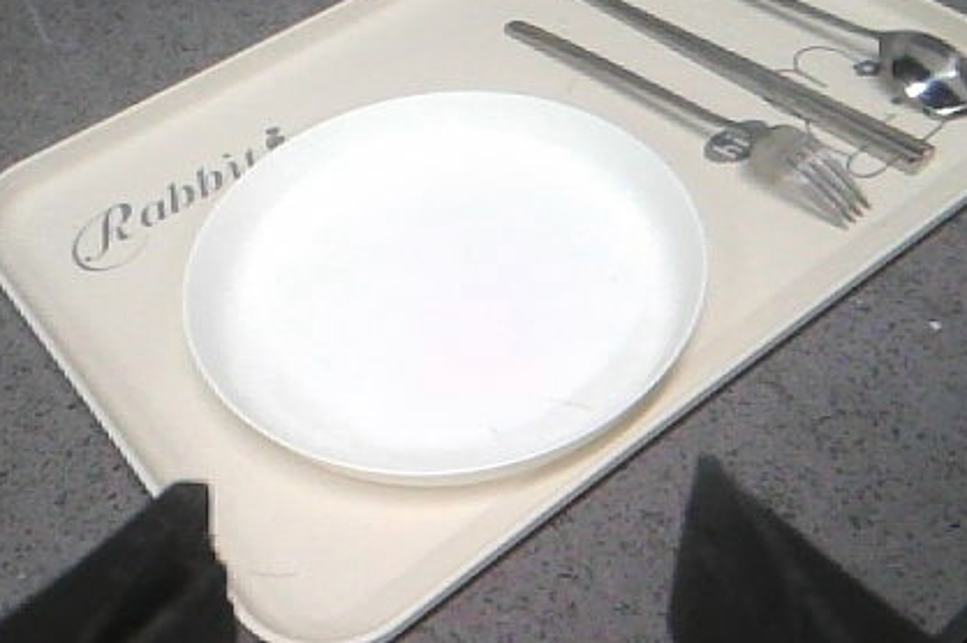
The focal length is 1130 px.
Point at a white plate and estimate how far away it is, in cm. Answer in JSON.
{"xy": [447, 285], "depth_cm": 41.0}
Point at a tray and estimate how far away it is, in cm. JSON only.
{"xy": [82, 230], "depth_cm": 45.2}
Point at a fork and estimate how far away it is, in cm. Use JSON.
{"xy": [787, 158], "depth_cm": 43.9}
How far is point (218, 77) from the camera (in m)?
0.498
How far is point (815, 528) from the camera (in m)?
0.339
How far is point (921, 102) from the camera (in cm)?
45.4
